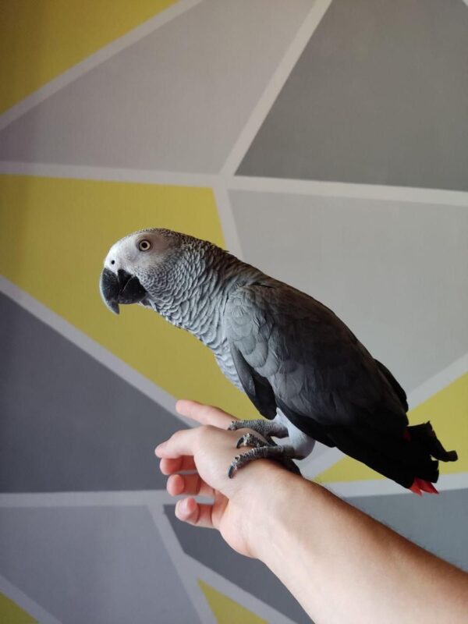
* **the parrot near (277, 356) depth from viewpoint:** 49.9 centimetres.
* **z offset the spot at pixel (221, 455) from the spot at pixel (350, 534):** 8.1 centimetres.
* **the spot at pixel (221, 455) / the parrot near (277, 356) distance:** 10.0 centimetres.
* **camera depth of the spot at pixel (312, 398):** 50.0 centimetres.
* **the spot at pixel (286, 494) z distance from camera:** 49.4 centimetres.
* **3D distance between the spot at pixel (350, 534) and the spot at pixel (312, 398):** 10.0 centimetres.
